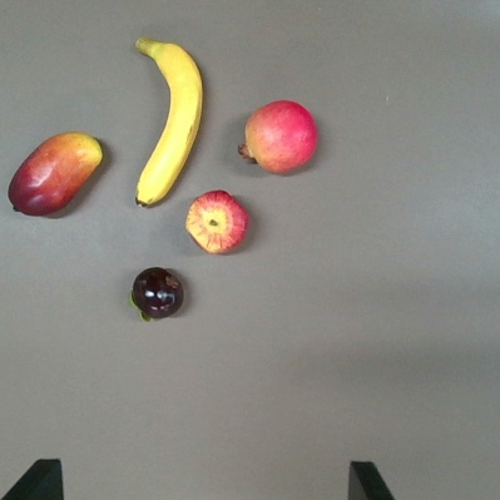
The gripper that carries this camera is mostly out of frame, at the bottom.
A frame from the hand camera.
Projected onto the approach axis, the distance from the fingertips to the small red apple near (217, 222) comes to 375 millimetres.
